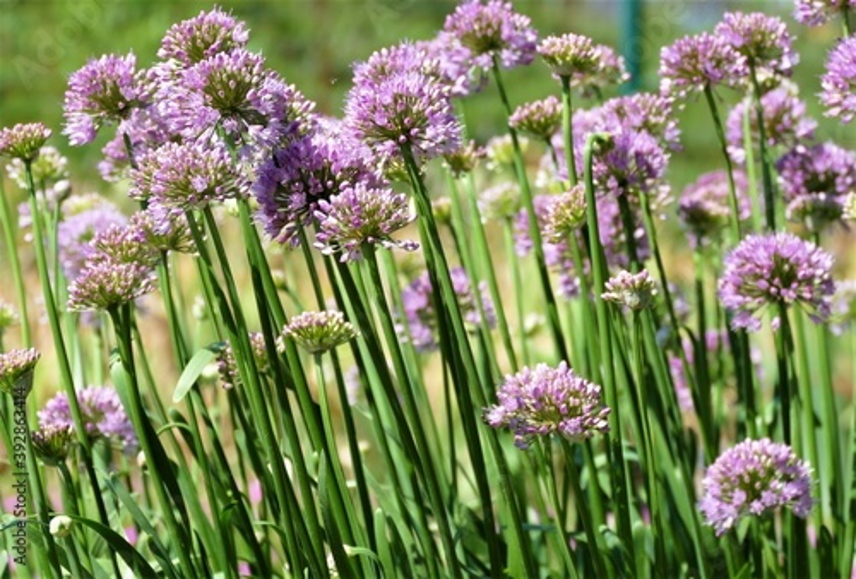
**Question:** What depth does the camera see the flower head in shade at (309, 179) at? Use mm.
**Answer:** 764 mm

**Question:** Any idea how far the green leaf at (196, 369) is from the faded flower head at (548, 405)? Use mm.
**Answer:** 147 mm

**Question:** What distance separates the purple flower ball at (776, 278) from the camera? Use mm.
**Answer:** 858 mm

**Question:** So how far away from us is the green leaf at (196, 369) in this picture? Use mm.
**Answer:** 785 mm

